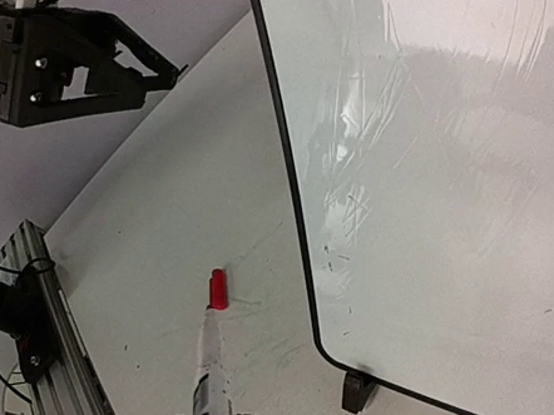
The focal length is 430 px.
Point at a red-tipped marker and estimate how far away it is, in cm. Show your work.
Position in the image: (218, 288)
Endpoints: (219, 270), (219, 310)
Size in pixels = 310 − 270 = 40 px
Actual size ≈ 4.0 cm
Distance from the camera = focal length × actual size / size in pixels = 430 × 4.0 / 40 = 43.0 cm
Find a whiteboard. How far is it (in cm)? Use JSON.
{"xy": [444, 49], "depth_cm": 14.6}
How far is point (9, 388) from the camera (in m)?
0.519
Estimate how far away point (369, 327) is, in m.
0.254
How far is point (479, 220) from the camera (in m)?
0.169
